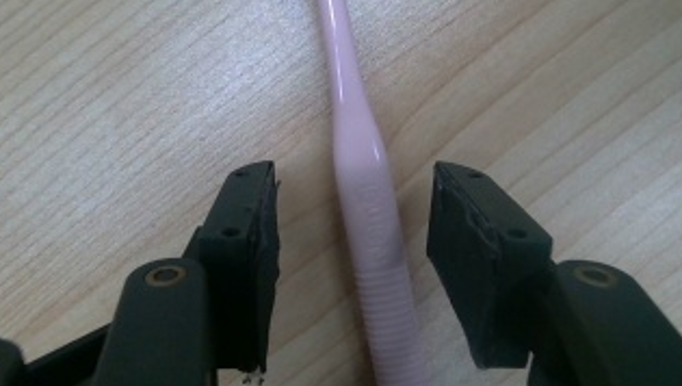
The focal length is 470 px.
<question>the camera and pixel column 403, row 111 less than 0.05 m apart? Answer yes or no.</question>
<answer>No.</answer>
<question>Please estimate how far pixel column 20, row 259 lies from pixel column 646, row 274.</question>
<answer>Approximately 0.162 m.</answer>
<question>Measure how far pixel column 514, row 63 and pixel column 403, row 111 are from each other.</question>
<answer>Approximately 0.029 m.</answer>
<question>Estimate the distance that separates pixel column 87, row 59 and pixel column 221, row 298.</question>
<answer>Approximately 0.073 m.</answer>
<question>Give me the range from the camera to pixel column 514, row 63.</question>
<answer>Approximately 0.117 m.</answer>
<question>Does pixel column 20, row 259 or pixel column 221, row 298 sit farther from the camera?</question>
<answer>Pixel column 20, row 259.</answer>
<question>Find the depth of pixel column 646, row 274.</question>
<answer>Approximately 0.125 m.</answer>
